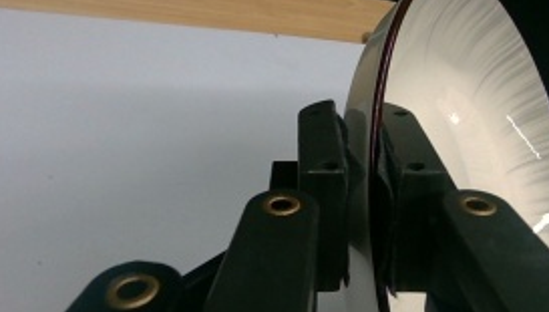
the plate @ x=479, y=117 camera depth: 7.5 inches.
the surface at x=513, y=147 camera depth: 7.7 inches.
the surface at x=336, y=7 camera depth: 17.4 inches.
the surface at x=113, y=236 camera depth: 8.2 inches.
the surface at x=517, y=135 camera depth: 7.7 inches.
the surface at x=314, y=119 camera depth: 4.2 inches.
